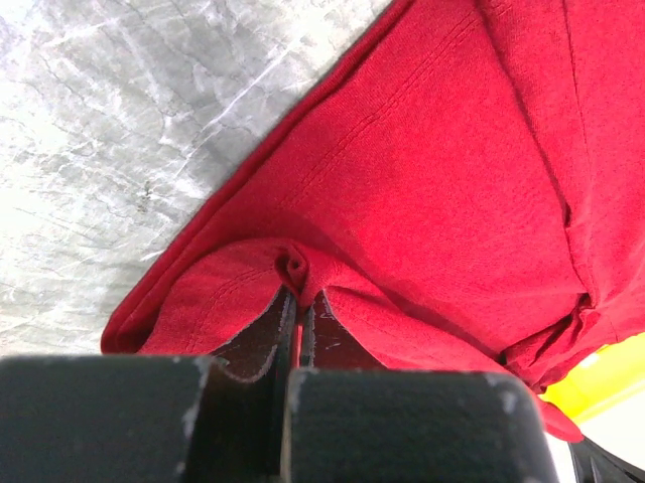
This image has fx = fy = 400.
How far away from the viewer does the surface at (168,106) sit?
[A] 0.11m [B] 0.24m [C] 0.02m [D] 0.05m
A
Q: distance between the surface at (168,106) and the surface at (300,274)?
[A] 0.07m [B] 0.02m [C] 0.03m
A
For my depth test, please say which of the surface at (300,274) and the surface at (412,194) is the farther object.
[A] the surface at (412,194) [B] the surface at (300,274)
A
